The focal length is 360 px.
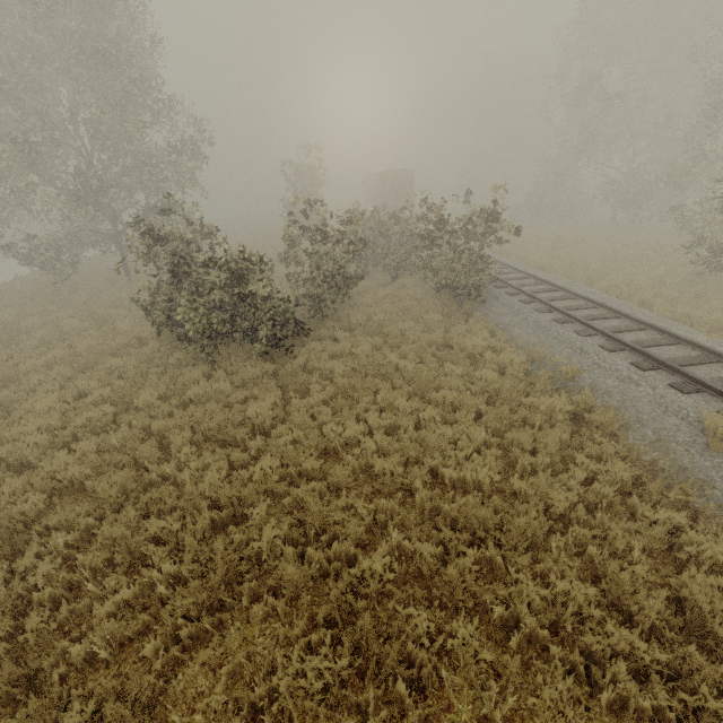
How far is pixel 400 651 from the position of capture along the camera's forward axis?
13.2 feet

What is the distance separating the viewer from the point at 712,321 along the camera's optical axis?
11.1 m

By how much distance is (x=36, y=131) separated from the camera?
14.7 meters

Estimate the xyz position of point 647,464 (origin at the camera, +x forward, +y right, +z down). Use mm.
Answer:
(6355, 5035, 1817)

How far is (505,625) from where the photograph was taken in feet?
14.7

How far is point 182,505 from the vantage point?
5805 millimetres

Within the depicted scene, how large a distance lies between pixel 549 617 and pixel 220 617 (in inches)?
158

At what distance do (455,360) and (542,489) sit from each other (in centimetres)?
449

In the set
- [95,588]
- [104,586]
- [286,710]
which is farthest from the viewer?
[104,586]

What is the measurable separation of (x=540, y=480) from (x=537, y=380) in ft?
11.2

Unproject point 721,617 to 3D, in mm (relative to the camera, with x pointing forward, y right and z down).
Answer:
(4051, 4032, 2867)

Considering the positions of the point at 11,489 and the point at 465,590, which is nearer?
the point at 465,590

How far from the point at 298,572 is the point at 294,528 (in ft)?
2.26

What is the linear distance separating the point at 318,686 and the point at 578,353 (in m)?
9.32

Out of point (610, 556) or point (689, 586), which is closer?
point (689, 586)

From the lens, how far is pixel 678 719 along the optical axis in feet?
11.9

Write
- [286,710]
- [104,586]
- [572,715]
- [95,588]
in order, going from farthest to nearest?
1. [104,586]
2. [95,588]
3. [286,710]
4. [572,715]

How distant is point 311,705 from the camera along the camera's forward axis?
3.78 meters

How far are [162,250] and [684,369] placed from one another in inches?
540

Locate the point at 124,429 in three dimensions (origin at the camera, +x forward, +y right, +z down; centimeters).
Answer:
(766, -501, 145)

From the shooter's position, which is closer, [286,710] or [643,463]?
[286,710]

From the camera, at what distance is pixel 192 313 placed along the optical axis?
952 cm

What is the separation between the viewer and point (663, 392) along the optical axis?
24.9 feet
